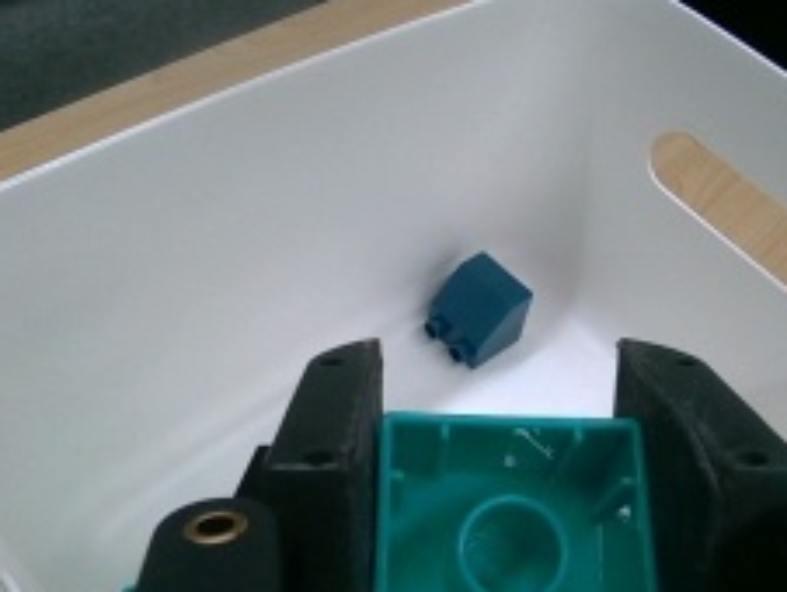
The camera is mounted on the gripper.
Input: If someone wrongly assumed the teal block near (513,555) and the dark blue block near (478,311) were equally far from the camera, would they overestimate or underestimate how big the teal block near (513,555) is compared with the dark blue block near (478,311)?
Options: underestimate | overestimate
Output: overestimate
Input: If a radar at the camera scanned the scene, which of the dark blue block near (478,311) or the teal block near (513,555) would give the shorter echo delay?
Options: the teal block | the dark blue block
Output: the teal block
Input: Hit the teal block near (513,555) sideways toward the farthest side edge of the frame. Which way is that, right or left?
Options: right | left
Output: left
